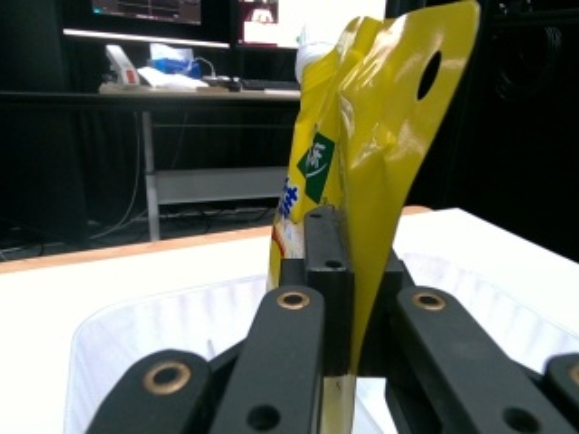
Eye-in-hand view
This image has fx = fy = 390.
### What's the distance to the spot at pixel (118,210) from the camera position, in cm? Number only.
186.1

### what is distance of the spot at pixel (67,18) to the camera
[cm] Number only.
125.3

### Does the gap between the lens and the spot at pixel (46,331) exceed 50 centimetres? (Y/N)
N.

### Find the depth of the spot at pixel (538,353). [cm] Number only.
22.3

